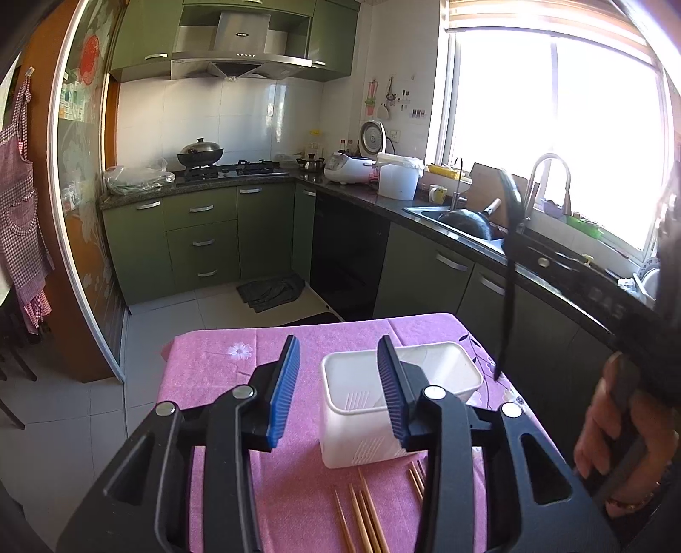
the surface at 351,438 distance from viewpoint	20 centimeters
distance the surface at 179,107 to the surface at 250,160	76 centimeters
depth to the surface at 248,354	41 centimeters
